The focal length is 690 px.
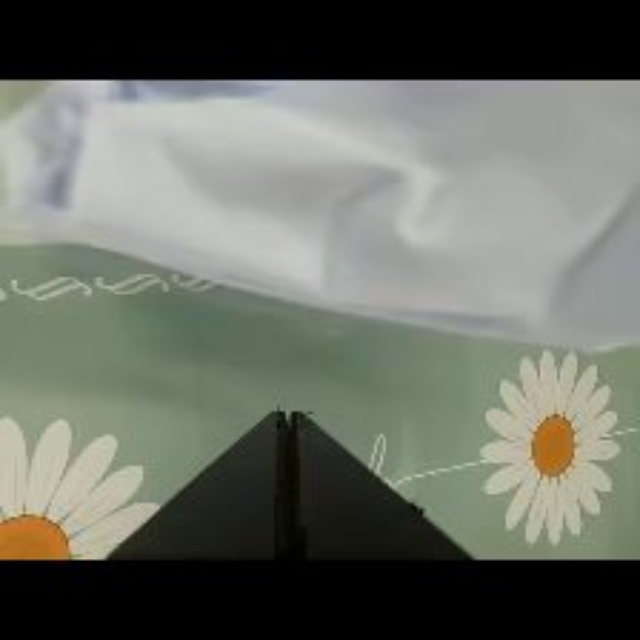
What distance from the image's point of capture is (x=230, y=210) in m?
0.329

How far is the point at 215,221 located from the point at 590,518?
0.314m

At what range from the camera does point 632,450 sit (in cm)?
46.8

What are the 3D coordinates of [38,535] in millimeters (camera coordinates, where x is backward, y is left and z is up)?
(-288, 109, -86)

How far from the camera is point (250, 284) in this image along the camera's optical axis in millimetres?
334

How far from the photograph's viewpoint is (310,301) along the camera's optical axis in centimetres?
35.0

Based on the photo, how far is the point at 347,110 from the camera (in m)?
0.356

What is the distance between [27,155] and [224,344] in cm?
11.9

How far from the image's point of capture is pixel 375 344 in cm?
36.8

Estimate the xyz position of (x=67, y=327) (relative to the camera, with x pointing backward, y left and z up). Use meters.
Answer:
(-0.293, 0.099, 0.002)

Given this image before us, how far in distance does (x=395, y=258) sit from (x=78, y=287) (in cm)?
16.9

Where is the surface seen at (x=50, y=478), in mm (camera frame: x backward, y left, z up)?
(-290, 105, -62)

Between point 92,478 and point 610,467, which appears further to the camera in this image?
point 610,467

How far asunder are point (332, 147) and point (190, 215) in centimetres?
8.7

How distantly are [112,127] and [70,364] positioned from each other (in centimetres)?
10.6

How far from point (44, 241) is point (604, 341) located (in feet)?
1.152

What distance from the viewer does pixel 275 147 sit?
34.0 centimetres

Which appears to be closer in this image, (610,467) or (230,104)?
(230,104)

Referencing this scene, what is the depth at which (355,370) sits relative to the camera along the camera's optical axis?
36.2 centimetres

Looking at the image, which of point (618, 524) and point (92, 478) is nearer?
point (92, 478)

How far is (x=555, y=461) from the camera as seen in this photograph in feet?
1.421
